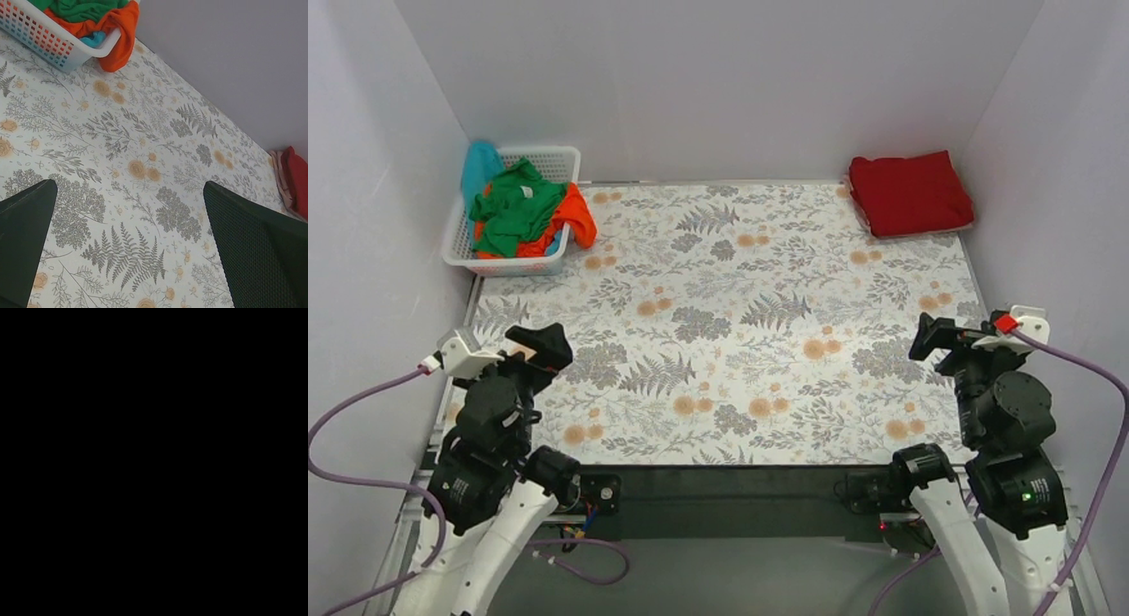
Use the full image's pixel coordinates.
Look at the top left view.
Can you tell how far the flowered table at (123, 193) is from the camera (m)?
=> I'd say 0.439 m.
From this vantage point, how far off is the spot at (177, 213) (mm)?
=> That's 502 mm.
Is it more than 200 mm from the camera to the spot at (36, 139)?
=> Yep.
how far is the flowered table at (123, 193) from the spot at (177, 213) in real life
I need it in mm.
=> Somewhere around 127 mm.
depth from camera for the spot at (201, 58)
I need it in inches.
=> Roughly 27.6 in.
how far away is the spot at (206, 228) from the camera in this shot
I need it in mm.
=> 539 mm, roughly.
